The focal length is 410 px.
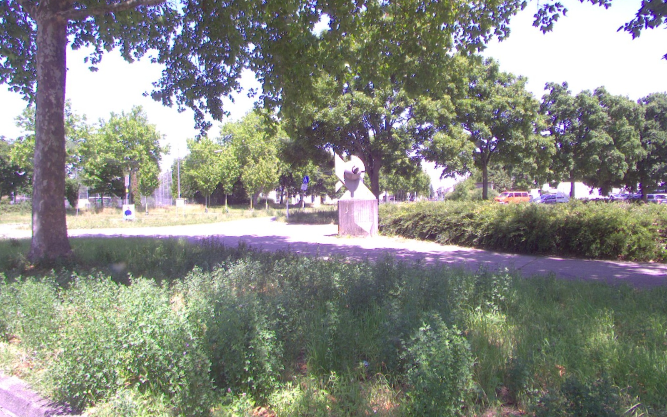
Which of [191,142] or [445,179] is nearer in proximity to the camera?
[445,179]

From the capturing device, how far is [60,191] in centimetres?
829

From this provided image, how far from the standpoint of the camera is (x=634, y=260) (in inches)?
369

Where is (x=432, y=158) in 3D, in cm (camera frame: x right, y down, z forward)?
(566, -277, 2349)

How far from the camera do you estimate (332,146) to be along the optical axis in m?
25.1

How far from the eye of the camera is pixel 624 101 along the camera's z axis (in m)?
29.1

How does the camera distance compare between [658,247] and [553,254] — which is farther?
[553,254]

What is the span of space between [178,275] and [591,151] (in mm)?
32880

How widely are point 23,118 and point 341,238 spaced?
47.9 meters

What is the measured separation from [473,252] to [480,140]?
53.9ft

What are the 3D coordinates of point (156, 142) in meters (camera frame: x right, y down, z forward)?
(-23.89, -8.61, 54.65)

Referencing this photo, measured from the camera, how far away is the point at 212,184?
50036mm

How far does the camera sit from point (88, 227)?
903 inches

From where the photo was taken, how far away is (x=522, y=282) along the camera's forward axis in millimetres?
6727

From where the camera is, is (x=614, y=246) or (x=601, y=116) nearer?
(x=614, y=246)

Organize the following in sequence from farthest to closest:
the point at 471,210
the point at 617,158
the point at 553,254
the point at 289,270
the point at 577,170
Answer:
the point at 577,170
the point at 617,158
the point at 471,210
the point at 553,254
the point at 289,270

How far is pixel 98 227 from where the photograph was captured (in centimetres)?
2317

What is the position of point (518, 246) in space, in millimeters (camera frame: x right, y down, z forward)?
(4874, 973, 10909)

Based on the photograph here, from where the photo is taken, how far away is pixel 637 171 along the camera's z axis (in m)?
35.6

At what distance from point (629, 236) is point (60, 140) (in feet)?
40.8

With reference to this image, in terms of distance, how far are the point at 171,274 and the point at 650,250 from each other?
33.3 feet

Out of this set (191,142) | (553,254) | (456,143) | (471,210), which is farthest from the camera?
(191,142)

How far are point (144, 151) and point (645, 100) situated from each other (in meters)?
53.7
